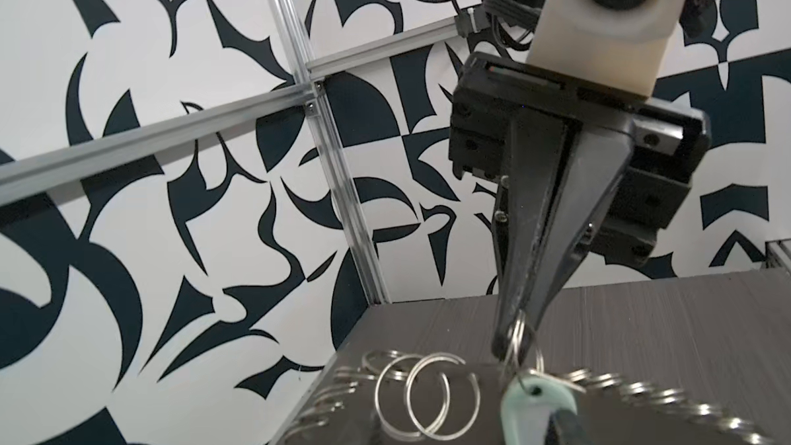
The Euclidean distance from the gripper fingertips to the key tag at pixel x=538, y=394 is 4.2 cm.
